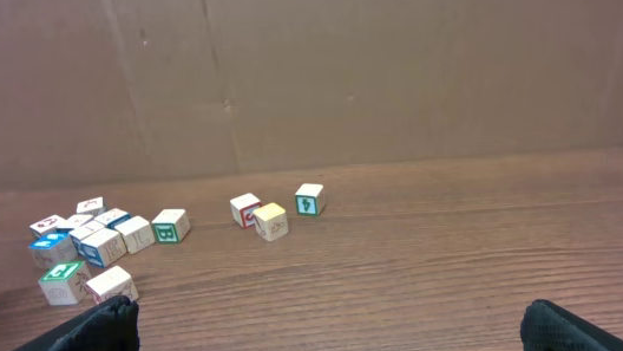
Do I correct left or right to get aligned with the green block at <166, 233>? left
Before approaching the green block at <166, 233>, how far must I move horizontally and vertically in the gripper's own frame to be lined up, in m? 0.212 to the left, 0.183 down
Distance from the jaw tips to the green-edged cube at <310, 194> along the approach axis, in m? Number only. 0.364
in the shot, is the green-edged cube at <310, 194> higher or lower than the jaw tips Higher.
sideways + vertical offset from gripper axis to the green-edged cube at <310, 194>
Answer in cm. 4.0 to the left, 15.3 down
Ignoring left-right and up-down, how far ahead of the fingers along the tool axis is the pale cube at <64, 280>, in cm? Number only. 22.9
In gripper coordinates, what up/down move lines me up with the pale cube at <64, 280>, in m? 0.182 down
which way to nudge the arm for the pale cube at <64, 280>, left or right left
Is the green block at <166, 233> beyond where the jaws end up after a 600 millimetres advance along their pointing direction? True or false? False.
